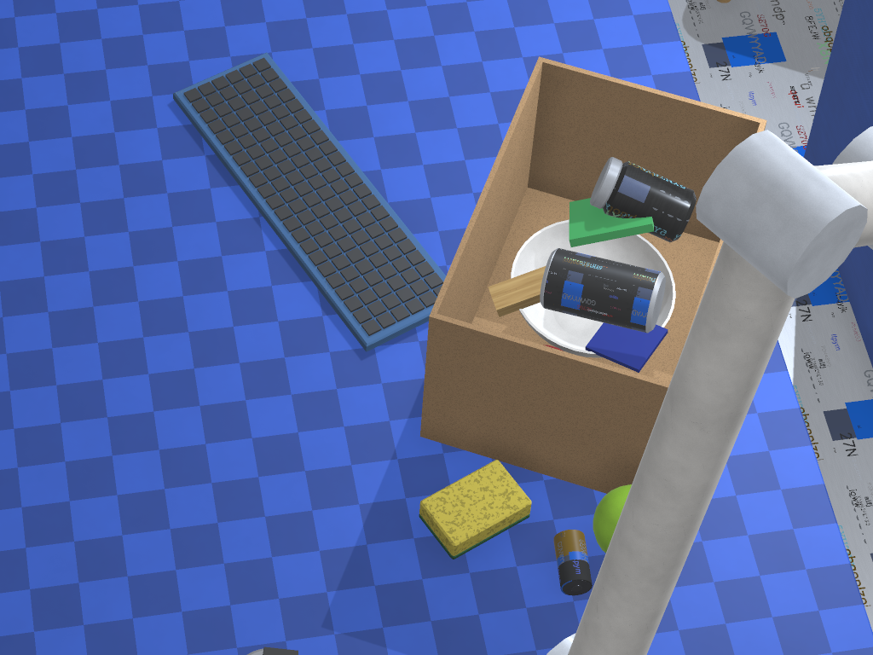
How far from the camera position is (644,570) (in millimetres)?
2168

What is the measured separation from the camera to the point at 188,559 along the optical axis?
2.574m

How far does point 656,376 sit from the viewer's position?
273.6cm

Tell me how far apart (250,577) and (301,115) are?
0.623 meters

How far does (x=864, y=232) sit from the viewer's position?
6.440ft

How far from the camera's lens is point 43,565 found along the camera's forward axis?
256.0 centimetres

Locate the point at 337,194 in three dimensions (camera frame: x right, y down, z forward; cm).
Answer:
(-11.5, -15.4, 285.3)

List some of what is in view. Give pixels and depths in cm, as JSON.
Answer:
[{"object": "battery", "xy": [572, 562], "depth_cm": 255.5}, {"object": "block", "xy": [517, 292], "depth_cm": 266.3}]

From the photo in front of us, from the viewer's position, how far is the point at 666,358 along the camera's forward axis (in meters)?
2.752

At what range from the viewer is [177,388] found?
2700 mm

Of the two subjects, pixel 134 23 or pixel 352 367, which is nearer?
pixel 352 367

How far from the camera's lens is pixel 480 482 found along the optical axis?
261.1cm

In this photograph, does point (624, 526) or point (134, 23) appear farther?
point (134, 23)

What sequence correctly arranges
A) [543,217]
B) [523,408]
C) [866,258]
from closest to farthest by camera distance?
[523,408] < [543,217] < [866,258]

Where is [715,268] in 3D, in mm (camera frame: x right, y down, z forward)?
(220, -47, 1939)

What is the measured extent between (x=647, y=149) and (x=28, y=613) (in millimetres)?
855

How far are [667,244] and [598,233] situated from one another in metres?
0.174

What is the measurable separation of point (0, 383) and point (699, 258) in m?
0.805
